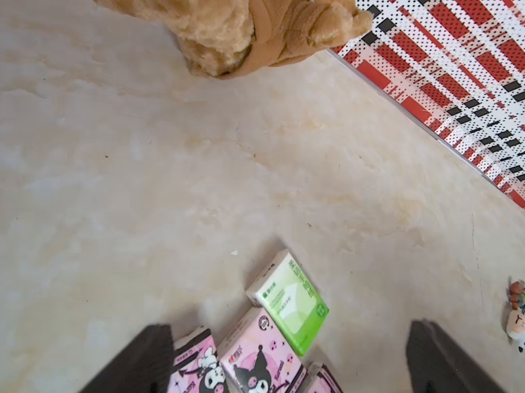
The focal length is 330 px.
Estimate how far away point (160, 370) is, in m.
0.091
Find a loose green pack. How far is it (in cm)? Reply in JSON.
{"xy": [291, 303], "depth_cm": 31.2}
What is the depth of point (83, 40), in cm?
30.6
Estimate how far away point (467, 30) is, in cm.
48.6
